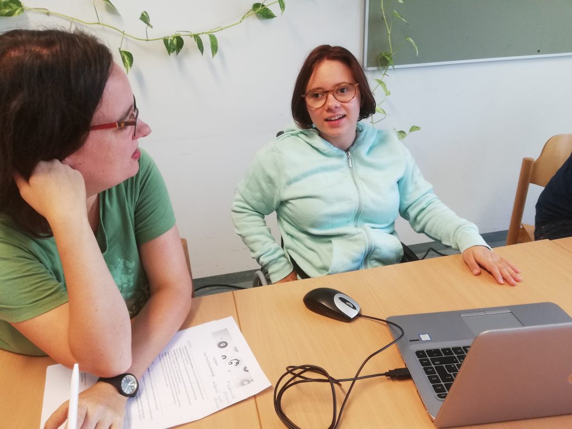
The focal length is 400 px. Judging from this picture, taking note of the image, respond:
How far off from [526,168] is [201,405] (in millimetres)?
1711

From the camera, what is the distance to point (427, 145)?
7.67ft

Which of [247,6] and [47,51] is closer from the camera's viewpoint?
[47,51]

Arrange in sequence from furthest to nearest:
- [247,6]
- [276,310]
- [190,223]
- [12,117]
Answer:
[190,223], [247,6], [276,310], [12,117]

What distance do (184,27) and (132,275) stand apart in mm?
1289

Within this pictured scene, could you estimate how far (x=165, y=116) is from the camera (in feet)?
6.36

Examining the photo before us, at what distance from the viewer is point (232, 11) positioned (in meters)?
1.82

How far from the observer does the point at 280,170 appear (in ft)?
4.41

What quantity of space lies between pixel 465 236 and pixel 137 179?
37.0 inches

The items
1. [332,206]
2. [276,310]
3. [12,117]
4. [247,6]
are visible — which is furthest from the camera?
[247,6]

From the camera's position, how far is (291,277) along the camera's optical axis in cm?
136

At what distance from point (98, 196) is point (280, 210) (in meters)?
0.66

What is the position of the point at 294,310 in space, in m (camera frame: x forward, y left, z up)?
(0.95, -0.02, -0.23)

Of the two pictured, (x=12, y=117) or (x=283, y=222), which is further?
(x=283, y=222)

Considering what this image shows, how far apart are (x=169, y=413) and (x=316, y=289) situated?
0.41m

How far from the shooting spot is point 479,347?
542 millimetres

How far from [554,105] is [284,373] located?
251 centimetres

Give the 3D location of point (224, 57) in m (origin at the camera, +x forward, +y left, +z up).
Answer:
(1.90, 0.30, 0.75)

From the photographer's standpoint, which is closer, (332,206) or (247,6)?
(332,206)

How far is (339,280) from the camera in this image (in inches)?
41.4

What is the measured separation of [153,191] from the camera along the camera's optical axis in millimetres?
980

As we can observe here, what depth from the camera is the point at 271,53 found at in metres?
1.93

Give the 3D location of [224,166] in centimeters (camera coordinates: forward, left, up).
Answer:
(212, 33, 26)
